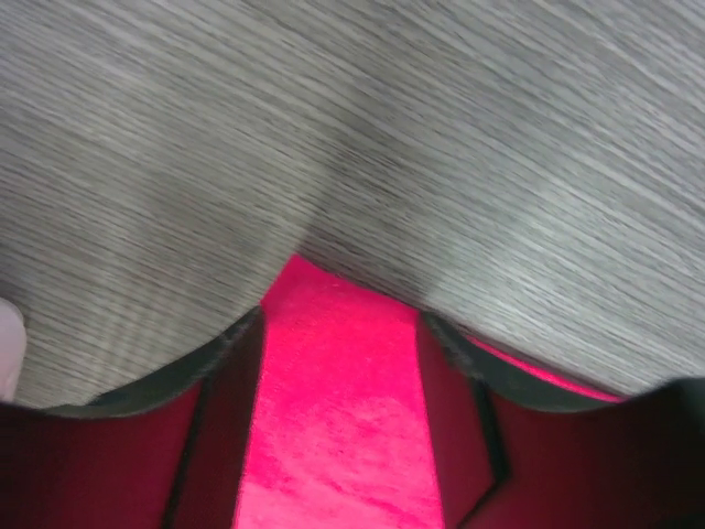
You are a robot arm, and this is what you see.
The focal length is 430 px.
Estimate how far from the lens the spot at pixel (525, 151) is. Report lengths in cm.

13.3 centimeters

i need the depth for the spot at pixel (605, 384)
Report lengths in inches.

6.7 inches

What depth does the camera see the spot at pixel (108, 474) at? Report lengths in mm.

54 millimeters

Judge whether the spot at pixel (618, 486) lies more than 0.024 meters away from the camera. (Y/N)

Y

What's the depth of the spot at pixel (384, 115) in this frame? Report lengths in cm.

12.9 centimeters

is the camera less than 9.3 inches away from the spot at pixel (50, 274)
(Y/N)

Y

